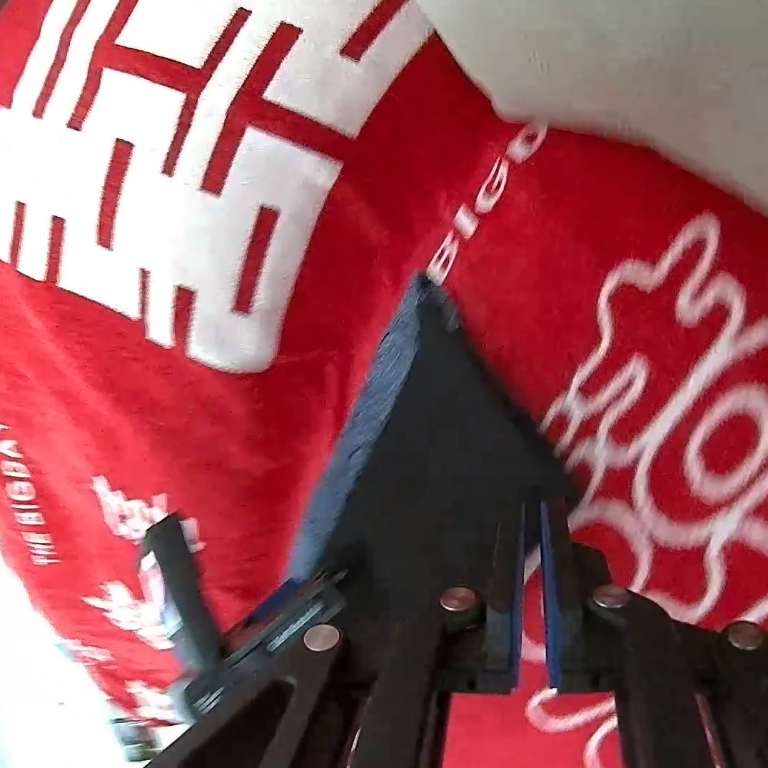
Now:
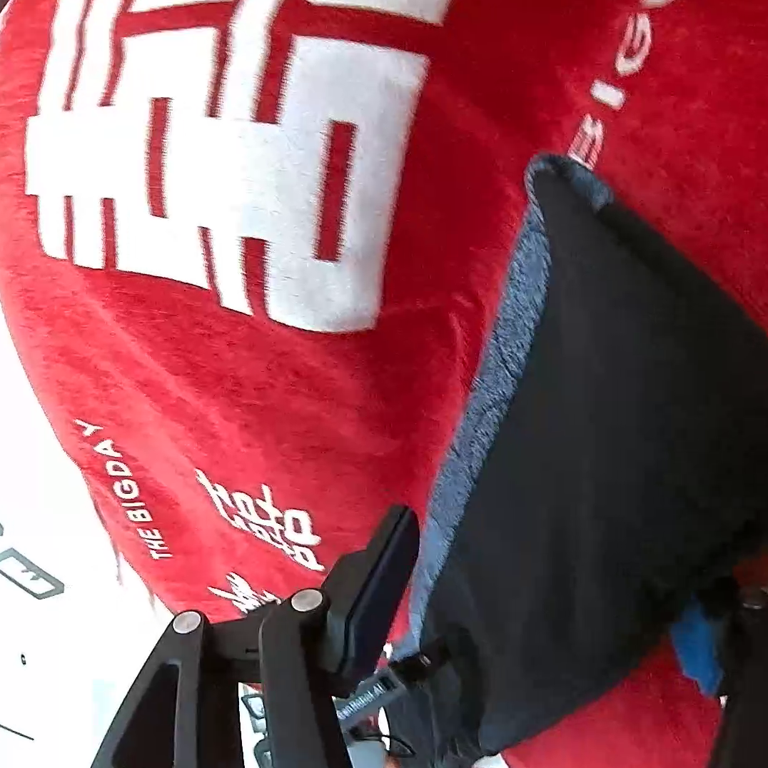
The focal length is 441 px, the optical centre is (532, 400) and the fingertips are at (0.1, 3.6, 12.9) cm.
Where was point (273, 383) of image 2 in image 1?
[179, 407]
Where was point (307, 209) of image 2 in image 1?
[231, 272]
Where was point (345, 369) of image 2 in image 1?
[240, 402]
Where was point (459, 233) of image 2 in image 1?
[341, 305]
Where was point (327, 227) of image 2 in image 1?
[244, 289]
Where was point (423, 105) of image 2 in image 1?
[330, 201]
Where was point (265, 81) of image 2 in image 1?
[214, 156]
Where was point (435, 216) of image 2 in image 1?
[325, 290]
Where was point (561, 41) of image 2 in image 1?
[442, 166]
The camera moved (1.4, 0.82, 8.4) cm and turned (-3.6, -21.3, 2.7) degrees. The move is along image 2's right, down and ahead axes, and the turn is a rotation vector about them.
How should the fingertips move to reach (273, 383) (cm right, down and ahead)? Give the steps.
Same point in image 1: (179, 407)
Lens distortion: too large to triangulate
Depth by eye: about 26.9 cm
Right of the camera: about -18.0 cm
Down from the camera: about -1.2 cm
Offset = (right, down, depth) - fingertips = (-18.0, -1.2, 26.9) - (0.1, 3.6, 12.9) = (-18.1, -4.8, 14.0) cm
Between the fingers? no
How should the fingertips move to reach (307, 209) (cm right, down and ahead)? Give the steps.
Same point in image 1: (231, 272)
Lens distortion: too large to triangulate
Depth by eye: about 19.3 cm
Right of the camera: about -11.8 cm
Down from the camera: about -10.0 cm
Offset = (right, down, depth) - fingertips = (-11.8, -10.0, 19.3) - (0.1, 3.6, 12.9) = (-11.9, -13.6, 6.4) cm
Between the fingers? no
